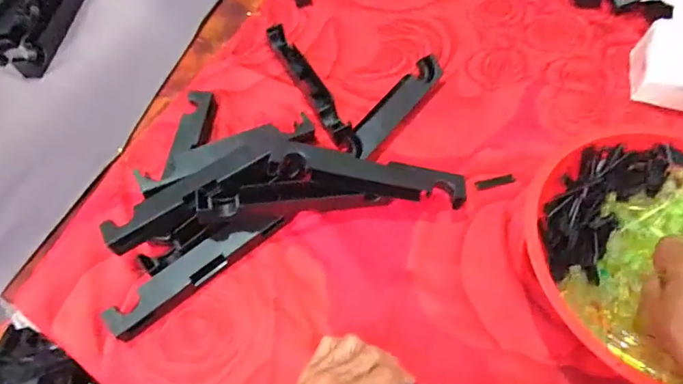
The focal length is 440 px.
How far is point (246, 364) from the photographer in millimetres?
397

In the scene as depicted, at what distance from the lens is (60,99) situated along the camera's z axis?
0.622 metres

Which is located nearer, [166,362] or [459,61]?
[166,362]

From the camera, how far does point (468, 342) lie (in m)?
0.399

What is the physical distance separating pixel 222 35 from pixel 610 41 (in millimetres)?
526

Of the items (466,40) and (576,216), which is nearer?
(576,216)

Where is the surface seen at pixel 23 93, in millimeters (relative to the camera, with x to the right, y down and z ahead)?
(-428, -133, 589)

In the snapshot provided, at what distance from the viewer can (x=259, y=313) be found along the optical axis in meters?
0.416

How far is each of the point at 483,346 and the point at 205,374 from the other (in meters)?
0.254

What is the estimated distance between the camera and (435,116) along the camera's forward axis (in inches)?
20.79

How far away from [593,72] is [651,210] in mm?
226

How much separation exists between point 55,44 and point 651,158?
0.754 m

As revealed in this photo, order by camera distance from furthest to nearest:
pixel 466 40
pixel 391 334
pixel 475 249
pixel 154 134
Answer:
pixel 466 40 → pixel 154 134 → pixel 475 249 → pixel 391 334

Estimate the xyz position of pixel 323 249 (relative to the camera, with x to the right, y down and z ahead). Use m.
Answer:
(-0.018, 0.058, 0.443)

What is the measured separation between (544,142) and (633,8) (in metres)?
0.290

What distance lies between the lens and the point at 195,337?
1.346 feet

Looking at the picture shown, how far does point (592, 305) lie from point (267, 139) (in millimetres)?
350

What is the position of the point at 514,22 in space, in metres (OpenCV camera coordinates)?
(0.240, -0.235, 0.607)

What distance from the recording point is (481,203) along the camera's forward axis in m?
0.466

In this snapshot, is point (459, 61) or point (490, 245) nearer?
point (490, 245)

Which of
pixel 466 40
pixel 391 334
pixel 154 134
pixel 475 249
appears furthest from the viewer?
pixel 466 40

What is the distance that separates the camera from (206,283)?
1.401ft

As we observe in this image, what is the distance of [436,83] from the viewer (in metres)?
0.556
